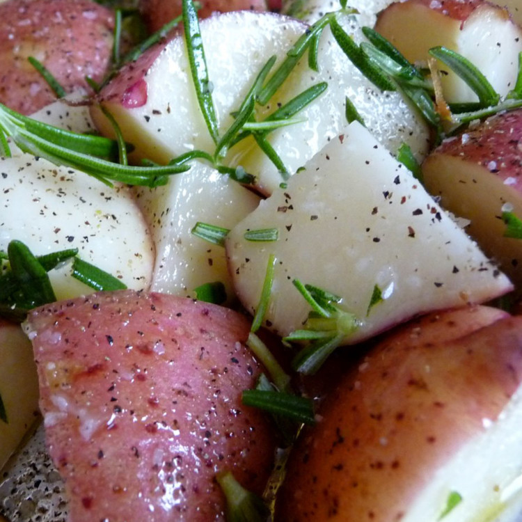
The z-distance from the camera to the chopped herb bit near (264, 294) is 14 cm.
